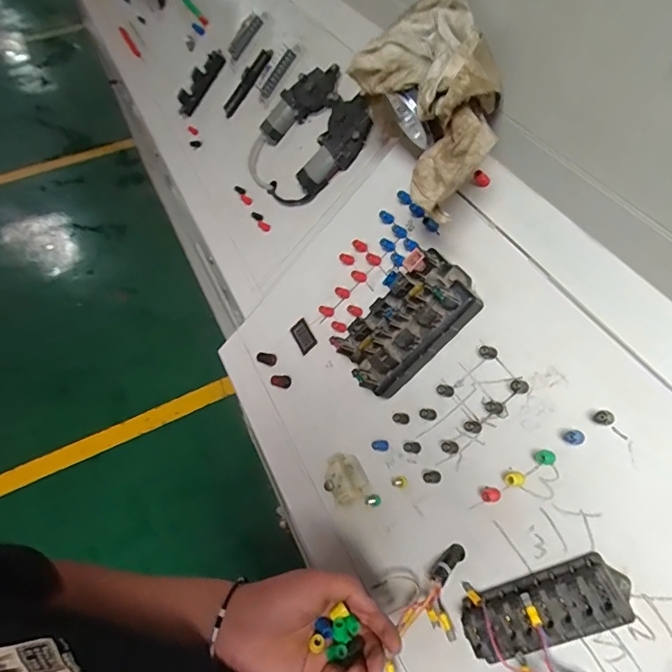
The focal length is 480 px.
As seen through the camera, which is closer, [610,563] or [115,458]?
[610,563]

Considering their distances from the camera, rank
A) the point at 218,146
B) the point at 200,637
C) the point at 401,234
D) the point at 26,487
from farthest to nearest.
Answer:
the point at 26,487 → the point at 218,146 → the point at 401,234 → the point at 200,637

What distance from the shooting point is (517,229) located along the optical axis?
515 millimetres

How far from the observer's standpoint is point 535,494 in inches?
17.26

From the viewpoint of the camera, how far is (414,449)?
516 millimetres

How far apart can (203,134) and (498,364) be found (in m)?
0.750

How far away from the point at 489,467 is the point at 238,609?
26.1cm

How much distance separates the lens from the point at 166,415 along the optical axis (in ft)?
5.786

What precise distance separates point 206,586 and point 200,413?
55.72 inches

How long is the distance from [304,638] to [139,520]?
1476mm

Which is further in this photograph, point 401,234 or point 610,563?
point 401,234

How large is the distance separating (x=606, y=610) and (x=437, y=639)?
17.2cm

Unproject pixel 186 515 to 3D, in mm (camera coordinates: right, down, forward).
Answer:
(-529, 632, 1682)

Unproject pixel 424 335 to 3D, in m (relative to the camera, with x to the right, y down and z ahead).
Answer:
(0.095, 0.000, 0.513)

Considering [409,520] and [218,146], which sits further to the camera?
[218,146]

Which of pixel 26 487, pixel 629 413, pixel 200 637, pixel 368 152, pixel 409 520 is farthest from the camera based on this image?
pixel 26 487

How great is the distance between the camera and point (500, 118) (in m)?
0.486

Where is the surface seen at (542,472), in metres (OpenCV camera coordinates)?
(0.189, 0.126, 0.438)

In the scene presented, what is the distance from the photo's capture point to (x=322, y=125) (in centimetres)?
74.7

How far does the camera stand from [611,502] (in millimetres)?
404

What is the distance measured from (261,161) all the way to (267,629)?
69.1 cm

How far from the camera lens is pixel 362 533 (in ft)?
1.770

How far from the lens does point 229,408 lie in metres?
1.782
